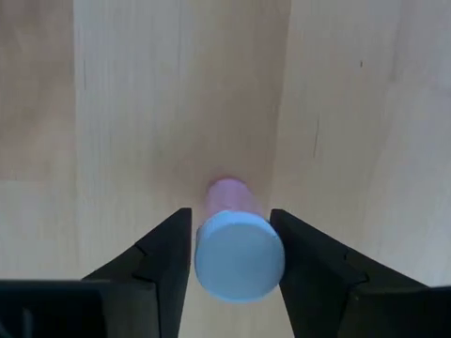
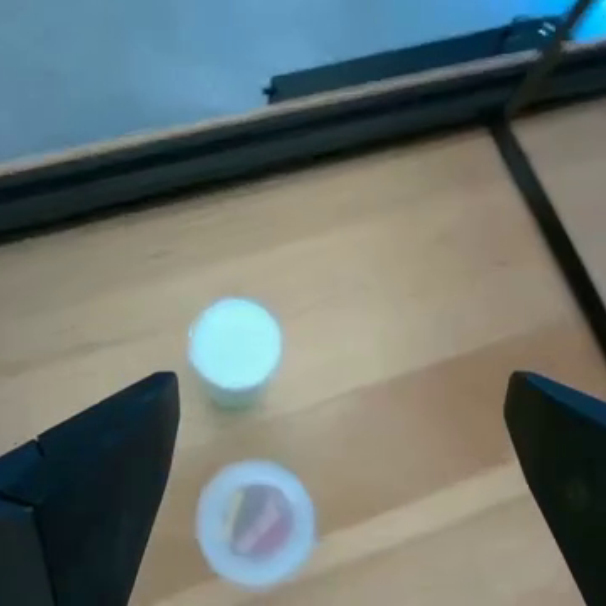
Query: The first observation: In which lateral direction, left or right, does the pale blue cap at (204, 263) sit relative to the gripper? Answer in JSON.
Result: {"answer": "left"}
